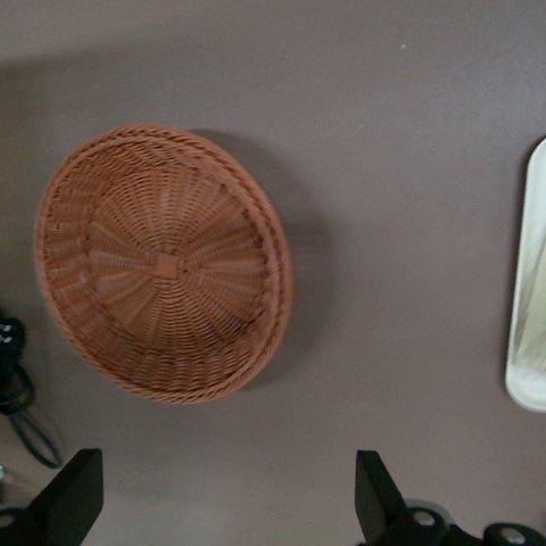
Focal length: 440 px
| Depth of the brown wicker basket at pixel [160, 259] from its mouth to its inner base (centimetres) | 5 |
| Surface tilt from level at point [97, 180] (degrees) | 58 |
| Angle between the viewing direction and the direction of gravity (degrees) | 20 |
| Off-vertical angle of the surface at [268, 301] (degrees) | 33 |
